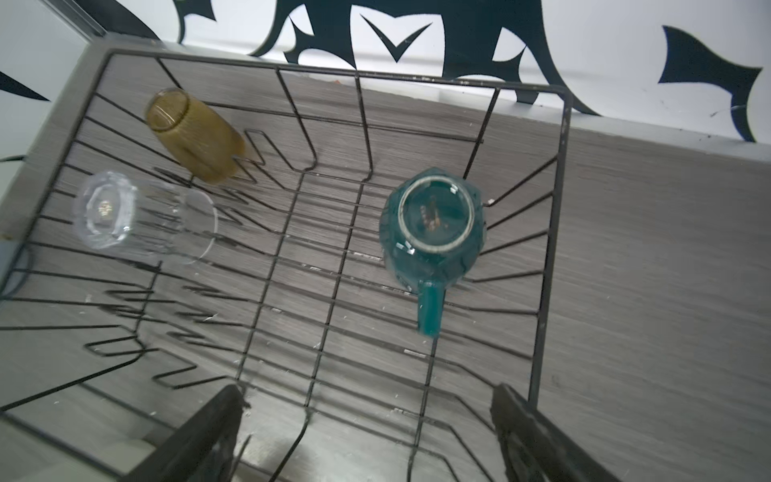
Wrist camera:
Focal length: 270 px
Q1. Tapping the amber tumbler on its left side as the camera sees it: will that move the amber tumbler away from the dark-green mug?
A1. No

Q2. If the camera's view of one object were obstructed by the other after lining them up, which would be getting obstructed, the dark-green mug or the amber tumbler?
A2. The amber tumbler

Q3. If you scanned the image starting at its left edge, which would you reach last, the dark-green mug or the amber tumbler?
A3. The dark-green mug

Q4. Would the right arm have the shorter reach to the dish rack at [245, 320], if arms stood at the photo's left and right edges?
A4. No

